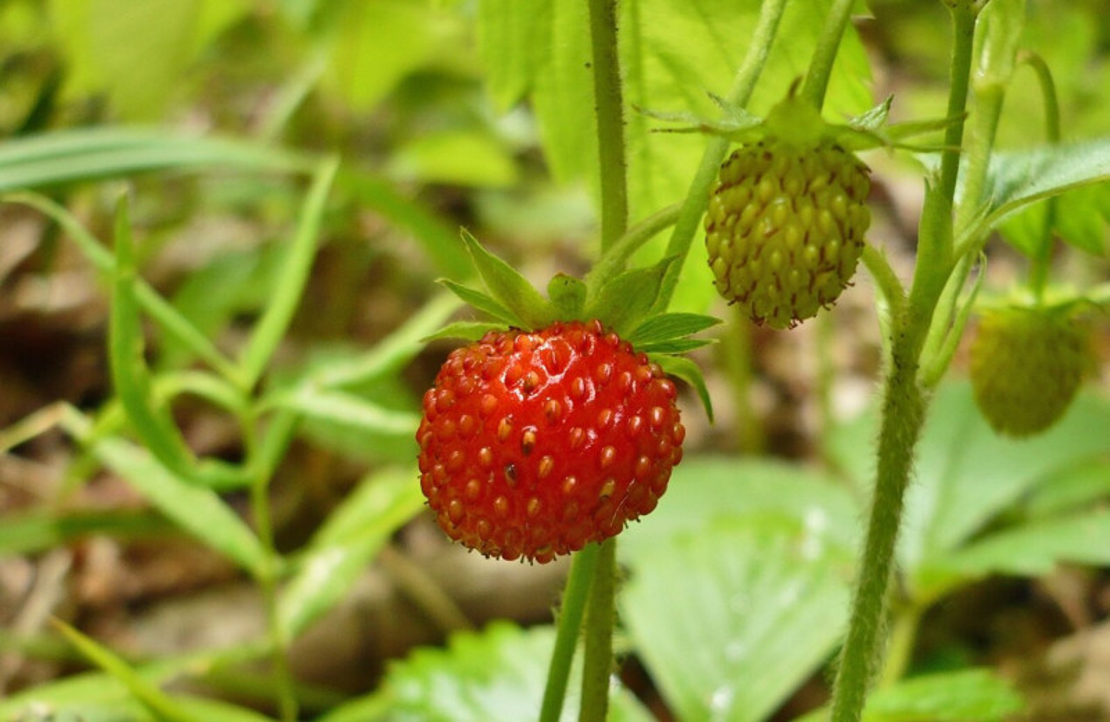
**Question:** As seen in the photo, which lies farther from the camera: the green leaf at (290, 278) or the green sepal at (509, 286)? Use a full sentence.
**Answer:** Of the two, the green leaf at (290, 278) and the green sepal at (509, 286), the farther is the green leaf.

**Question:** Estimate the physical length of the strawberry calyx at (584, 304) from the picture. Use a full sentence.
**Answer:** In real life, the strawberry calyx at (584, 304) is about 14 mm long.

**Question:** I want to know how far the plant stem at (1053, 139) is from the camera. Use a full sentence.
**Answer:** As far as I can tell, the plant stem at (1053, 139) is 100 mm from the camera.

